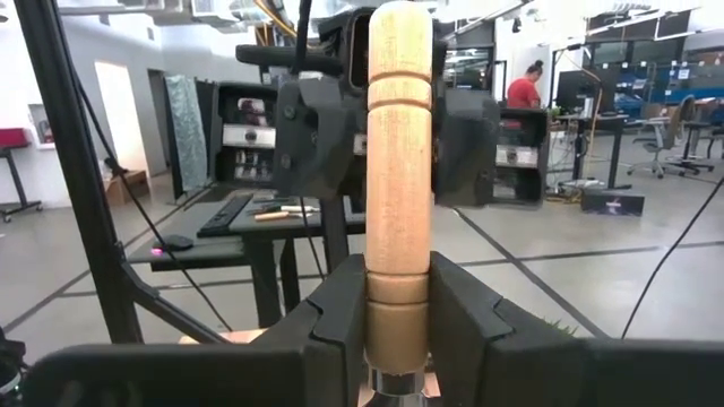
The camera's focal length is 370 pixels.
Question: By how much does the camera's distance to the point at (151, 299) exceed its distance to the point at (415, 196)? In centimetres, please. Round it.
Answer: Approx. 50 cm.

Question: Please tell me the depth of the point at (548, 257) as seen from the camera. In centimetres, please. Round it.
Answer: Approx. 306 cm.

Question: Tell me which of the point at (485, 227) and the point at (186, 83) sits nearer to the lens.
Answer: The point at (485, 227).

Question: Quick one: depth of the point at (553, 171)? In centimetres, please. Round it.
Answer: Approx. 513 cm.

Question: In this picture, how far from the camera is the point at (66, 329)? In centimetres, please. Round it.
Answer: Approx. 236 cm.

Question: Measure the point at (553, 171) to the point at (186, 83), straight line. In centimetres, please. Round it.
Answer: Approx. 531 cm.

